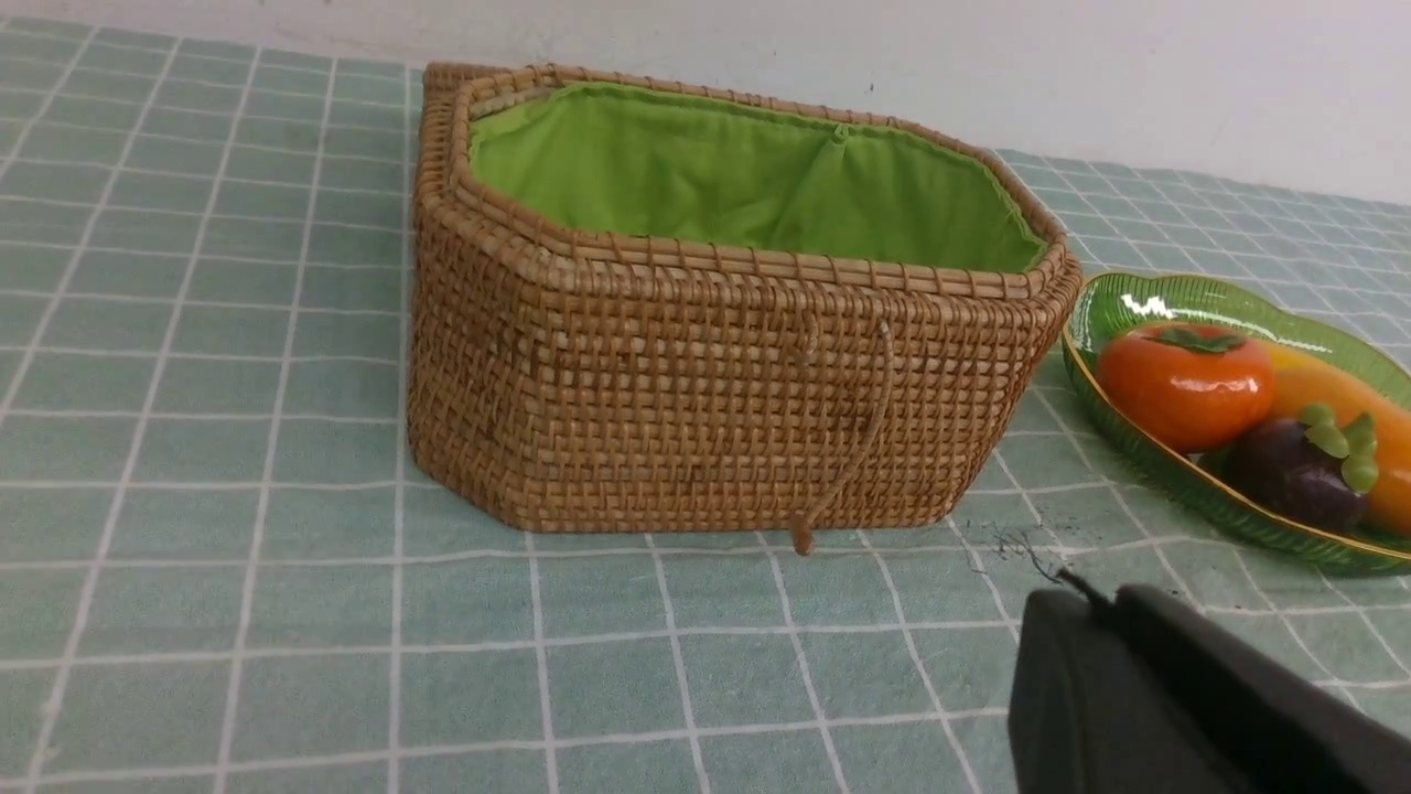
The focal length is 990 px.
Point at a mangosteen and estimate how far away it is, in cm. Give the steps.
Pixel: (1301, 464)
Edge pixels: (1285, 517), (1320, 403)
Size in the image = √((1320 - 1285)² + (517 - 403)²) = 119 px
Real size ≈ 5.9 cm
Distance from the camera = focal length · real size / size in the image = 990 · 5.9 / 119 = 49.1 cm
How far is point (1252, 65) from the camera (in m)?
0.86
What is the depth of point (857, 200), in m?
0.48
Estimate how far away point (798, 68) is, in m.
0.78
